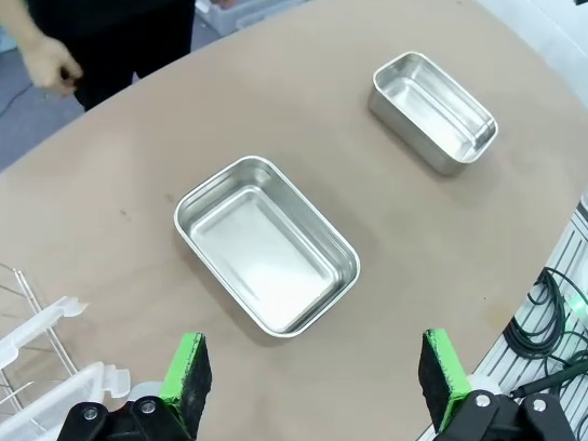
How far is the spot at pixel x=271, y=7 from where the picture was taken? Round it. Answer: Depth: 1.82 m.
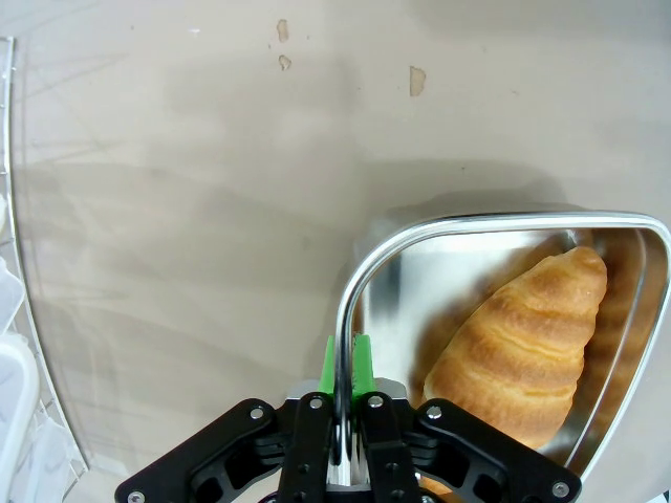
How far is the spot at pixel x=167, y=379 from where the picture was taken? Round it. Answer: Depth: 0.19 m.
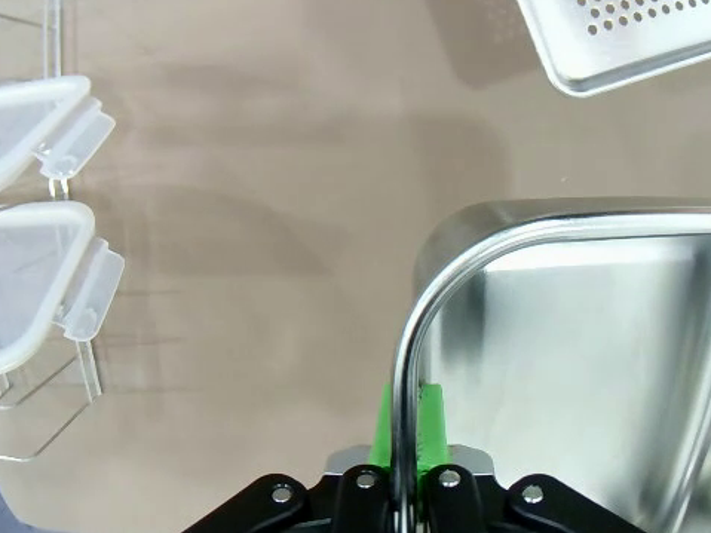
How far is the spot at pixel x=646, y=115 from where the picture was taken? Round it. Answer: Depth: 0.32 m.
